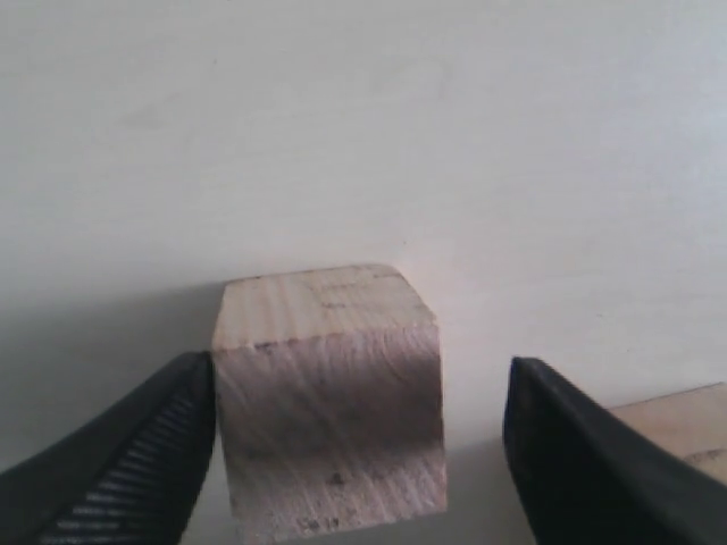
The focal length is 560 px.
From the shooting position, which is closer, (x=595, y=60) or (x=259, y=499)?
(x=259, y=499)

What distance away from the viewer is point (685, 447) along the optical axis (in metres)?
0.172

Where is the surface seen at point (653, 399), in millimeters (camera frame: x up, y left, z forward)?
(-54, -103, 200)

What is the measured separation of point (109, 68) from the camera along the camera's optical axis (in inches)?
5.87

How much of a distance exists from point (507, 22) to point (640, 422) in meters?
0.136

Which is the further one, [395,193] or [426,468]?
[395,193]

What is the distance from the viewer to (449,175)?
6.74 inches

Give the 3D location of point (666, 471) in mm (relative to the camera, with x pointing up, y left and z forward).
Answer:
(-30, -41, 76)

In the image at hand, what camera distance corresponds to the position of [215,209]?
0.161 metres

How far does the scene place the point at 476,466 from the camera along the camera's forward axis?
19.4cm

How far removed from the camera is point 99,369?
0.166 m

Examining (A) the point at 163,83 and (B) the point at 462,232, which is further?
(B) the point at 462,232

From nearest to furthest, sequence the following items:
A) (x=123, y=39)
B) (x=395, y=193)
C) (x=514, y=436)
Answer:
(x=514, y=436) < (x=123, y=39) < (x=395, y=193)

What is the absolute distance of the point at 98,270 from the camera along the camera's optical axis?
16.0cm

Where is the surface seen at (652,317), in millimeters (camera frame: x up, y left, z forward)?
(-24, -100, 193)

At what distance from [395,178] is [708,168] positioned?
105mm

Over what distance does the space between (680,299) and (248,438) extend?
0.154 metres

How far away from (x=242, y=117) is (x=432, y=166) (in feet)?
0.189

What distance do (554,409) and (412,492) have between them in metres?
0.052

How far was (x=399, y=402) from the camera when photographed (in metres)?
0.128

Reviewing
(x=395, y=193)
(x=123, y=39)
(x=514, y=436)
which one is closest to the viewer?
(x=514, y=436)

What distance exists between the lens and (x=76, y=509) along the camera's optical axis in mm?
65

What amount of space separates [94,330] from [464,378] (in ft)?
0.379
